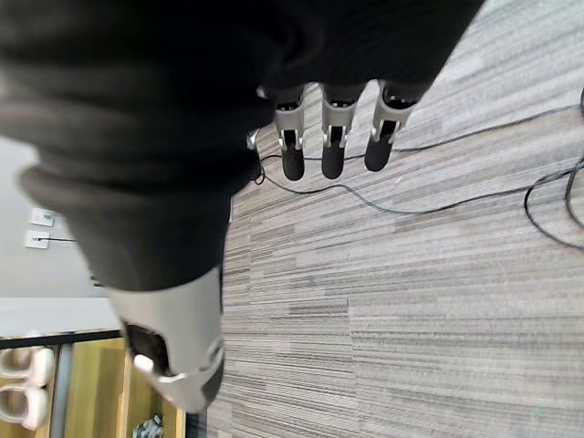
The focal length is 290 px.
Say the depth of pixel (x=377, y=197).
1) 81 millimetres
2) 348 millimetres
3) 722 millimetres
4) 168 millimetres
3)
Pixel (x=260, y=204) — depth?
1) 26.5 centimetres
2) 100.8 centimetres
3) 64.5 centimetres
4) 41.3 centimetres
2)
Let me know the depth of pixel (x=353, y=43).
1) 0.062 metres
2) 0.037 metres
1)
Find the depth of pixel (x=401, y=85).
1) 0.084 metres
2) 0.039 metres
1)
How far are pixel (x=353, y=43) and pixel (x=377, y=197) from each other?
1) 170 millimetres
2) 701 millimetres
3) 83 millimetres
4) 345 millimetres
2)
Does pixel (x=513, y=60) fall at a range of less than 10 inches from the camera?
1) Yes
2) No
2)
